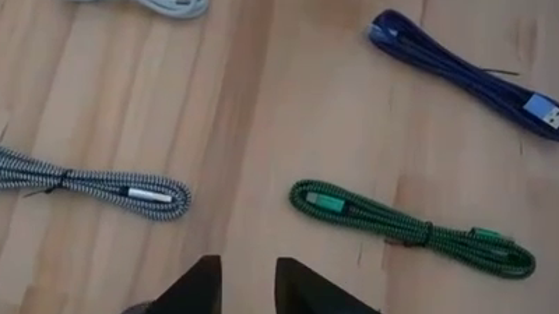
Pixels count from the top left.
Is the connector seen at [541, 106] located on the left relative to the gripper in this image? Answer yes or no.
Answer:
No
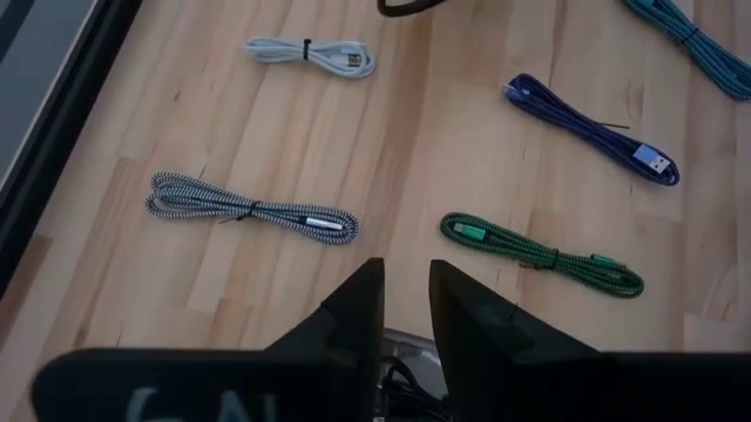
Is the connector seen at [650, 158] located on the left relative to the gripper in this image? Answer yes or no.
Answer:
No
